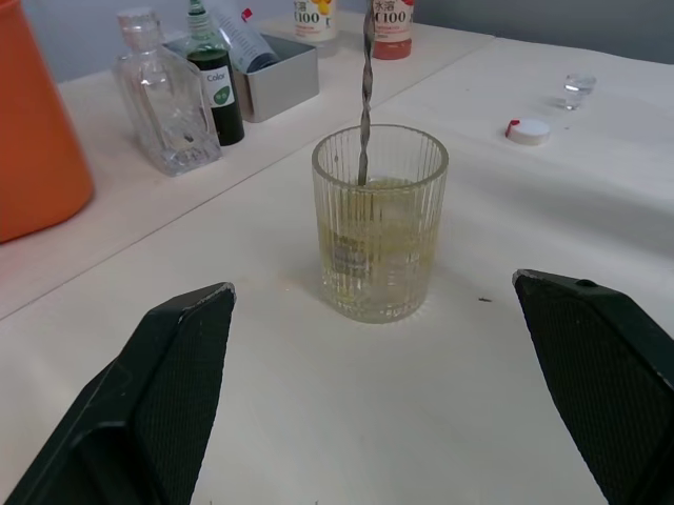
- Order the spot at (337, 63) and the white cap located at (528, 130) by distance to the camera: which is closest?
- The white cap located at (528, 130) is closer.
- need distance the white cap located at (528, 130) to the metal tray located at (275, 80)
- Roughly 0.264 meters.
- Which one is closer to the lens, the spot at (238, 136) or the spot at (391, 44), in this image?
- That's the spot at (238, 136).
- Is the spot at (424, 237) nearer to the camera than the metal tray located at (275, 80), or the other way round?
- Closer: the spot at (424, 237)
